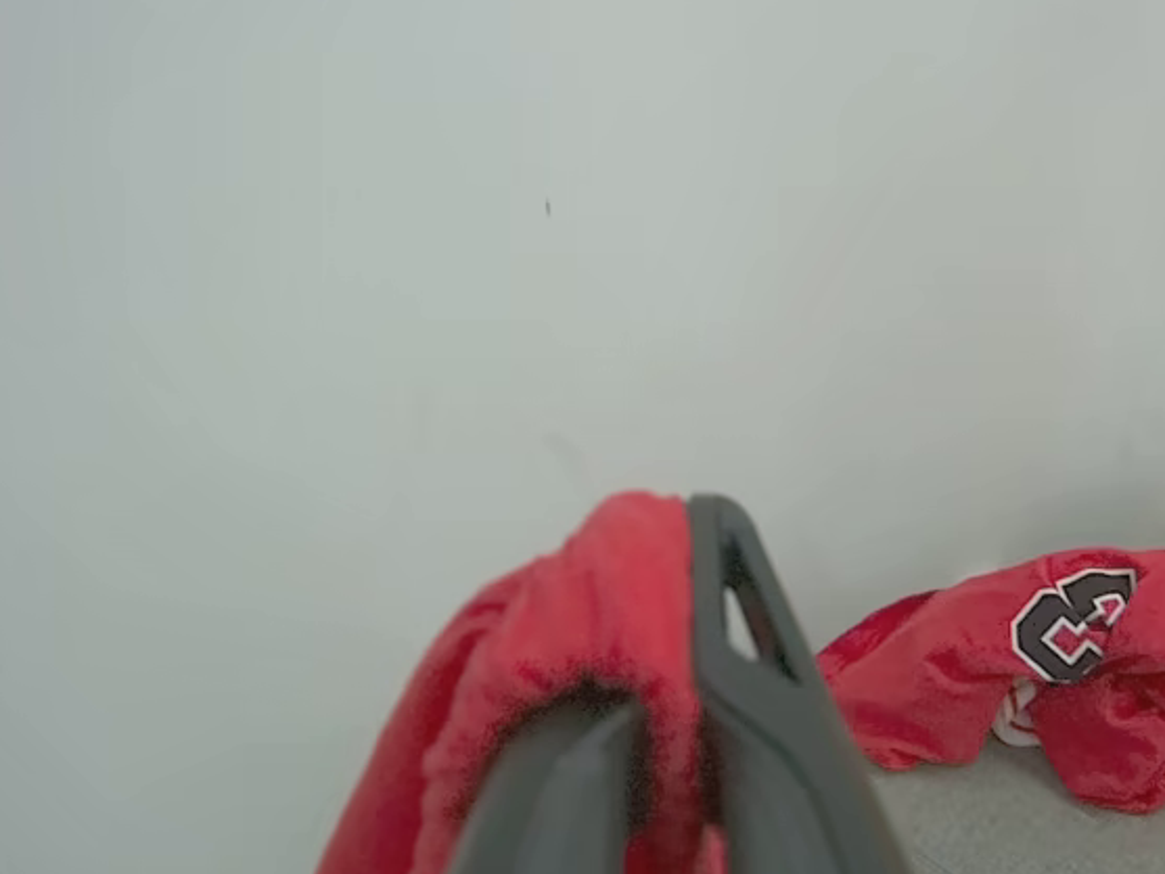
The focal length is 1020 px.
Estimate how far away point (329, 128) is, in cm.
53.2
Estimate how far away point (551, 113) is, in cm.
61.4
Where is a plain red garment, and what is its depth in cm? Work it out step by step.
Location: (1076, 651)
Edges: (1024, 562), (1058, 777)
Size in the image = √((1058 - 1024)² + (777 - 562)²) = 218 px
Actual size ≈ 11.6 cm
Distance = focal length · actual size / size in the image = 1020 · 11.6 / 218 = 54.3 cm
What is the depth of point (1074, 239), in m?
1.04
